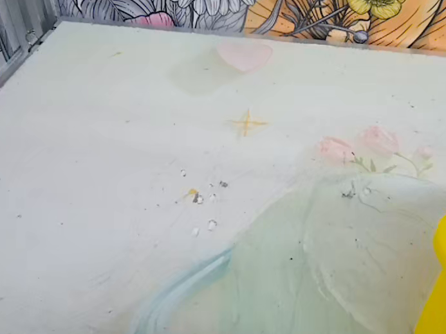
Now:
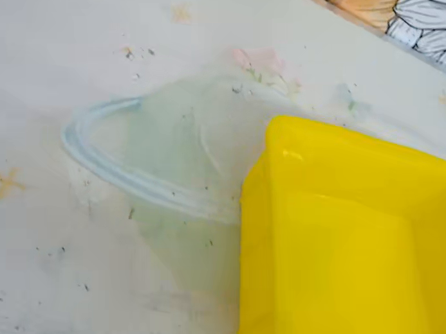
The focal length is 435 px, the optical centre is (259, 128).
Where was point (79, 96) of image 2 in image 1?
[144, 280]
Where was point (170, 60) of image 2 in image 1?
[251, 185]
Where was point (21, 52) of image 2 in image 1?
[62, 245]
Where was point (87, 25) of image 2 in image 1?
[139, 180]
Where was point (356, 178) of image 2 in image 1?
out of view
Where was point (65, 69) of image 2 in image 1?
[121, 247]
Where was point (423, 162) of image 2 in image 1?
out of view
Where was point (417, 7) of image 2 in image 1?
out of view
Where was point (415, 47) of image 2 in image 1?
out of view
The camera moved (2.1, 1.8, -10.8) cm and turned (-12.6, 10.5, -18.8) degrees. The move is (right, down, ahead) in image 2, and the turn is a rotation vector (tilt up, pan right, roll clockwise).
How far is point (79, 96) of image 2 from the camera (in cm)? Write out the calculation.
In image 1: (144, 280)
Lens distortion: small, but non-square pixels can throw off triangulation
Depth by eye ≈ 33.4 cm
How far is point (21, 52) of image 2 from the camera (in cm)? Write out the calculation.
In image 1: (62, 245)
Lens distortion: small, but non-square pixels can throw off triangulation
Depth by eye ≈ 33.4 cm
